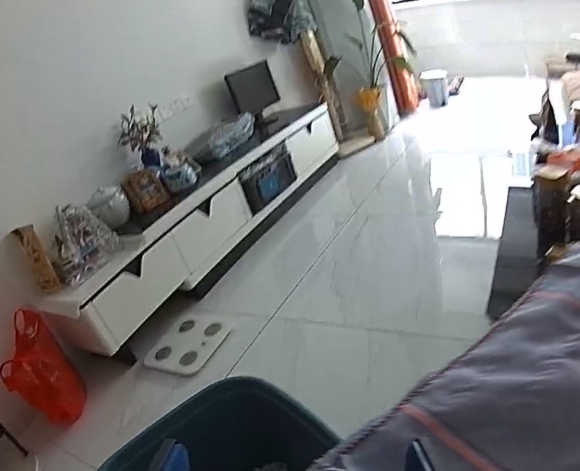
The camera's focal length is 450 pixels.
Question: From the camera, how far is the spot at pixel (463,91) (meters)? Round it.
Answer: 4.0 m or so.

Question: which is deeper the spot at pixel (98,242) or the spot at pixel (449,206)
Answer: The spot at pixel (449,206) is the farther one.

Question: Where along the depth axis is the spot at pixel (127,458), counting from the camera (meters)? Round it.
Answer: Approximately 0.3 m.

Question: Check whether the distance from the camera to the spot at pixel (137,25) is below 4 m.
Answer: Yes.

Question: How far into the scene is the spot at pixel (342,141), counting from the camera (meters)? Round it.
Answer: The depth is 3.1 m.

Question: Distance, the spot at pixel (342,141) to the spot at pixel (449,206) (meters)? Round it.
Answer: My estimate is 1.3 m.

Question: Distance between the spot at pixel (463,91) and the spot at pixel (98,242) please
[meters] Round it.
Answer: ~3.7 m

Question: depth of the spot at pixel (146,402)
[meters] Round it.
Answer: About 1.4 m from the camera.

